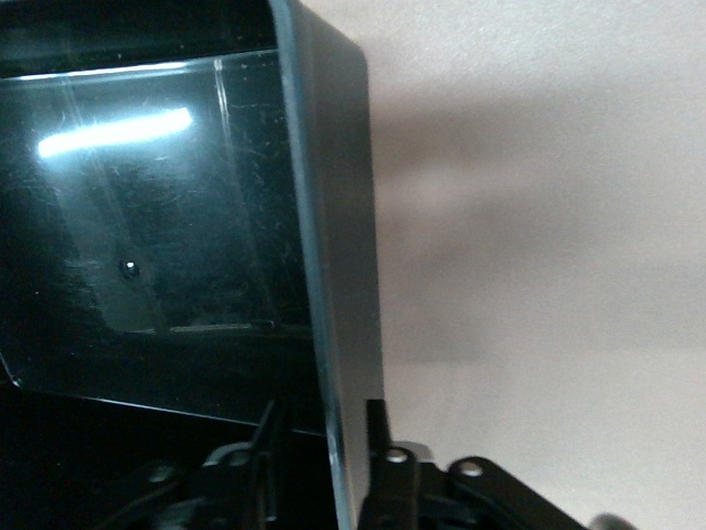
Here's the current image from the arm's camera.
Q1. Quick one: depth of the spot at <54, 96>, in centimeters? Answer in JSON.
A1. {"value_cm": 20.7}

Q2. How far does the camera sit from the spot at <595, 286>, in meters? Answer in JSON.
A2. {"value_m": 0.194}

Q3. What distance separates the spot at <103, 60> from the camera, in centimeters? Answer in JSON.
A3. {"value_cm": 19.3}

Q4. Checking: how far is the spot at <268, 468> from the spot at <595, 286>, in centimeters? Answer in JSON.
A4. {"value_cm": 16.0}

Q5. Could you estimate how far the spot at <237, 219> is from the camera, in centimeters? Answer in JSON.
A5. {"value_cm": 21.1}

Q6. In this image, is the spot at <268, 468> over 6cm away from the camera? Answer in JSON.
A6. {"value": true}

